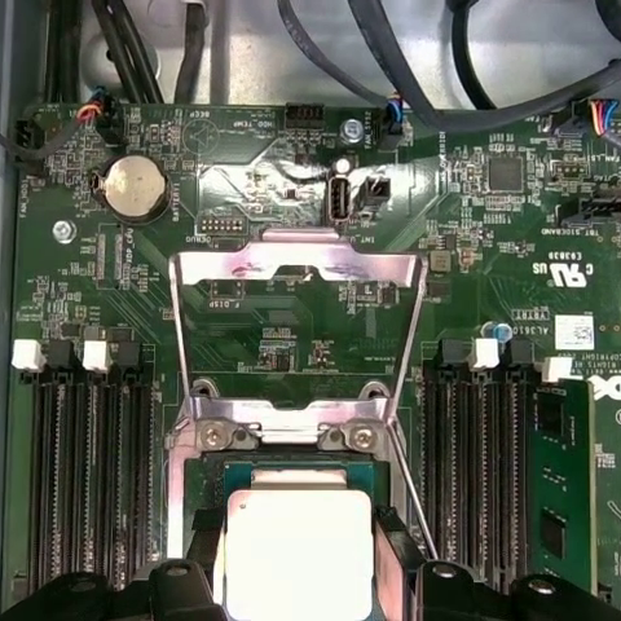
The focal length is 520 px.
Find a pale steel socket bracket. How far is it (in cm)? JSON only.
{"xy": [215, 423], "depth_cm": 16.1}
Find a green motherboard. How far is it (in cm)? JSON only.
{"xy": [549, 233], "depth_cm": 17.0}
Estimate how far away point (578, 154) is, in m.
0.17
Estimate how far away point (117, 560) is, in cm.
16.1
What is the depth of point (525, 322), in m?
0.17
